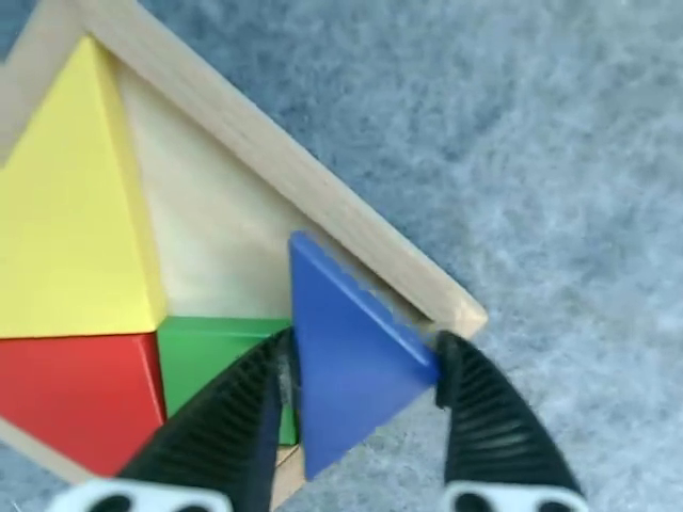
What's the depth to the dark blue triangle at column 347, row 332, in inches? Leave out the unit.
4.3
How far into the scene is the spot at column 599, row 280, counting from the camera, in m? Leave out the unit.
0.123
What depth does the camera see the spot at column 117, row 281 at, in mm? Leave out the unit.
117
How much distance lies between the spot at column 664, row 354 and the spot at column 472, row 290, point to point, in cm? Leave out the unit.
5.6
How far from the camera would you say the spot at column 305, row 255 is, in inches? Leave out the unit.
4.1
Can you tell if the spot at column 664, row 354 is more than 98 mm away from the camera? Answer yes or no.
yes
